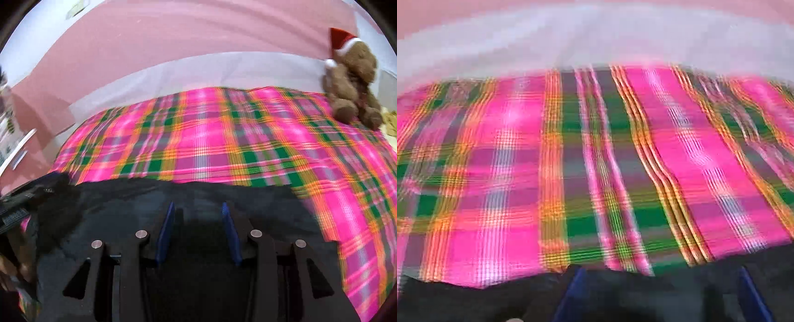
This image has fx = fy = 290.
For this image, determine the depth of the bed @ (627, 163). Use cm.
37.2 cm.

Next: the point at (604, 80) or the point at (482, 206), which is closer to the camera?
The point at (482, 206).

does the point at (735, 107) exceed 120 cm in distance from the camera
Write 1 for yes and 0 for no.
0

Which one is more distant from the lens: the point at (581, 201) or the point at (621, 80)?
The point at (621, 80).

What's the depth to the point at (683, 60) in cm?
62.3 cm.

